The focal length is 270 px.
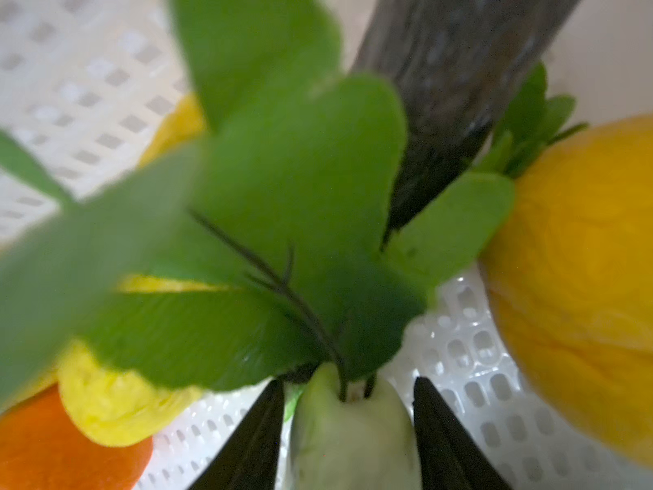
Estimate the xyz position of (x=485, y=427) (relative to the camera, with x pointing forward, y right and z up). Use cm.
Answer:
(9.7, 5.9, -6.2)

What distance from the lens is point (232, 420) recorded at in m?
0.131

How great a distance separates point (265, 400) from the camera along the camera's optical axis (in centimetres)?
8.2

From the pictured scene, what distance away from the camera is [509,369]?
92mm

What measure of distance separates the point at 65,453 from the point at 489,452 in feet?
0.513

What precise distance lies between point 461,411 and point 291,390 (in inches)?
2.48

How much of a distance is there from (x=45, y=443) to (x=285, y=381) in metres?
0.093

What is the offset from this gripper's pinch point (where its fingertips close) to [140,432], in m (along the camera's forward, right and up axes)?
(-0.004, -0.064, -0.006)

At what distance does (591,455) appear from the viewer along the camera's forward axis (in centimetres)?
8.9

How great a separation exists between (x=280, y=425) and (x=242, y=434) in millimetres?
24

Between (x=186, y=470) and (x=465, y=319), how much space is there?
0.496ft

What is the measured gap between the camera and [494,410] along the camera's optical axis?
9.5 cm

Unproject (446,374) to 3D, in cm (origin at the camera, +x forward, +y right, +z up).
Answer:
(9.9, 4.5, -4.5)

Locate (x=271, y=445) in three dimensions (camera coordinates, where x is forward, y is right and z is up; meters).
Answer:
(0.082, -0.015, -0.054)

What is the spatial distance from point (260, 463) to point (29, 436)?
3.65 inches

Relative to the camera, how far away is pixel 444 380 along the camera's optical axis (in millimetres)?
99

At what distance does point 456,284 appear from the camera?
3.64 inches

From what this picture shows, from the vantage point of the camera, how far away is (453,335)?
0.096 m

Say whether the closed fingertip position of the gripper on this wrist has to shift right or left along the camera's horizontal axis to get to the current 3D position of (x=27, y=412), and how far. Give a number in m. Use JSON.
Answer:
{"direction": "left", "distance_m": 0.114}

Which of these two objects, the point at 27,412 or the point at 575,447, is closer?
the point at 575,447

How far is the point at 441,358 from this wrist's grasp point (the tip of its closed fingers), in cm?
3.7

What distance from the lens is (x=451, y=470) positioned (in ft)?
0.198
